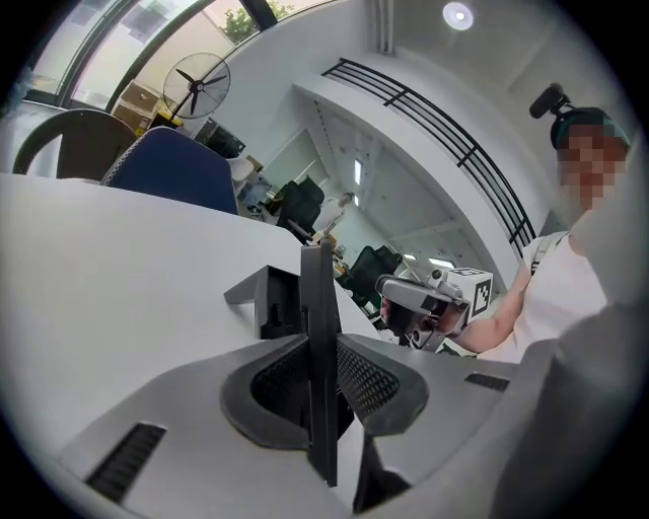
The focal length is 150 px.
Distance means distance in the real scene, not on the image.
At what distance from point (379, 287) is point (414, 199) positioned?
3.514 meters

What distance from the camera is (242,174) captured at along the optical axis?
1.097 metres

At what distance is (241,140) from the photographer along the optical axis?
237.2 cm

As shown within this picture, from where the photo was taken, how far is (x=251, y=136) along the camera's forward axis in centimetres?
244.4

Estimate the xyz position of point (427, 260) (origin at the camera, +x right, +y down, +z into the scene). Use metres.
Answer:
(3.311, 0.013, 4.152)

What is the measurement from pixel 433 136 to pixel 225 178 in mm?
3020

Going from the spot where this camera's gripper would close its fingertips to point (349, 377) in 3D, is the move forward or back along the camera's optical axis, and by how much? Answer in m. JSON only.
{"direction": "back", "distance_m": 0.030}

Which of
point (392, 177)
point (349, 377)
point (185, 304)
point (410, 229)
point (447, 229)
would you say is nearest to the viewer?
point (349, 377)

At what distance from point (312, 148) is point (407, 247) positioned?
4.405 meters

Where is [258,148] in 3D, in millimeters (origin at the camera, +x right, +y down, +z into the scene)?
(-1356, -2450, 2801)

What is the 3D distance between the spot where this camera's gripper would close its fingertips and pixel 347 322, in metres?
0.340

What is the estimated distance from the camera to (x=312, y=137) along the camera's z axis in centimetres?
352.7

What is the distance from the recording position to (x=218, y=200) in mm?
401

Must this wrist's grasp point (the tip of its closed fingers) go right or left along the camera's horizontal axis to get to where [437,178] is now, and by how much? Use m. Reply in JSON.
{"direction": "right", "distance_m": 1.597}

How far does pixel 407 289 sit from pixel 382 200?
476.5 cm

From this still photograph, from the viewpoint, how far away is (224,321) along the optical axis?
0.155 m

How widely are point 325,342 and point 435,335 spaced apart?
220 mm

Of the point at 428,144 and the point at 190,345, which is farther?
the point at 428,144

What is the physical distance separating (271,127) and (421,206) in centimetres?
357.3

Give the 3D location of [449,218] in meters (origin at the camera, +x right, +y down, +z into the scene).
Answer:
(2.322, -0.738, 2.209)

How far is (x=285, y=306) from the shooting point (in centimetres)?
14.1

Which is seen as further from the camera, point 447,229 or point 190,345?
point 447,229

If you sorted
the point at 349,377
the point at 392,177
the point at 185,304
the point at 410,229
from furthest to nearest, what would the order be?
the point at 410,229
the point at 392,177
the point at 185,304
the point at 349,377

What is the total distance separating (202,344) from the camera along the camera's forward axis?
0.380 ft

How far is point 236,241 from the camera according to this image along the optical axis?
294 millimetres

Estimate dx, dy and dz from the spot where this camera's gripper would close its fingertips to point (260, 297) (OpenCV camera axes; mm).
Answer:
(-61, -20, 19)
